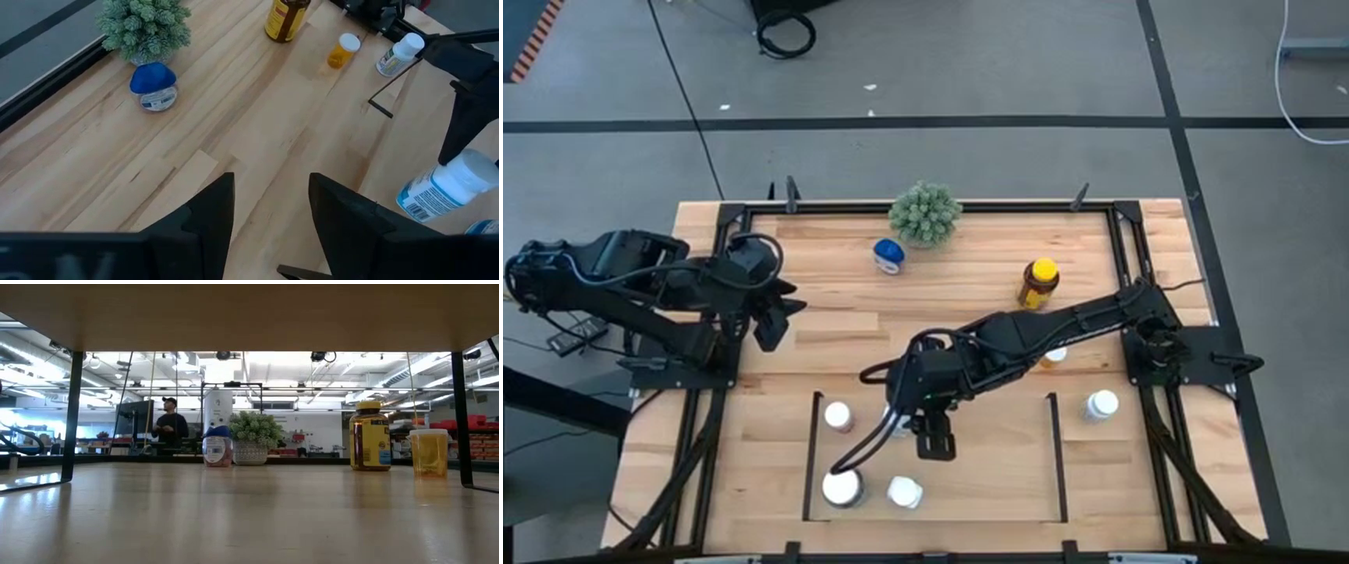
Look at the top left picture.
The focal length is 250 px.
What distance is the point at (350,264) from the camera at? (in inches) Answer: Somewhere near 2.8 in.
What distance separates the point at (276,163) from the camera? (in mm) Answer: The depth is 462 mm.
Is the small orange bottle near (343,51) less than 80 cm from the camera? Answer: yes
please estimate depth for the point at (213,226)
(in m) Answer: Roughly 0.067 m from the viewpoint.
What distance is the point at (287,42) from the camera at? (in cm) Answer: The depth is 57.9 cm.
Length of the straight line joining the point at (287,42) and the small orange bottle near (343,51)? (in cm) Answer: Roughly 12.4 cm.
